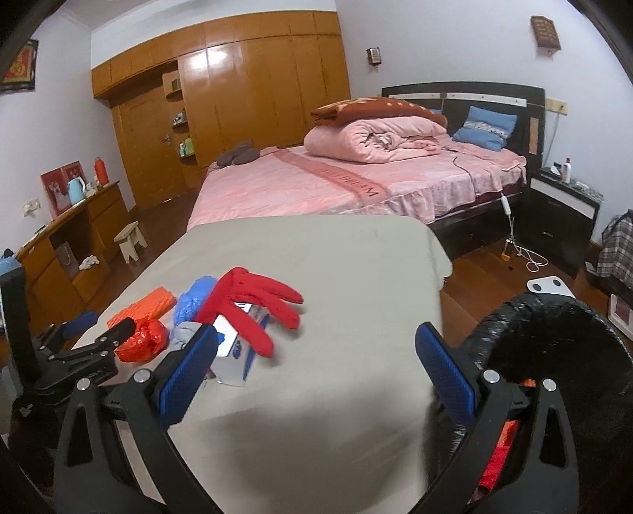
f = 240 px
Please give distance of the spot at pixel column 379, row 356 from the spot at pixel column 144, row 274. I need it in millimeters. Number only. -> 486
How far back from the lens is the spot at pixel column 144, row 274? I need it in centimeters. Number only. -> 42.8
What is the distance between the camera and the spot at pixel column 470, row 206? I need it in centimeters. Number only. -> 100.0
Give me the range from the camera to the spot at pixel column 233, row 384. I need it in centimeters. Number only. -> 21.2
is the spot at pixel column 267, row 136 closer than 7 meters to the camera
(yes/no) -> yes
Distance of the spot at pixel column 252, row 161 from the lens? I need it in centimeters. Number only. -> 170.2
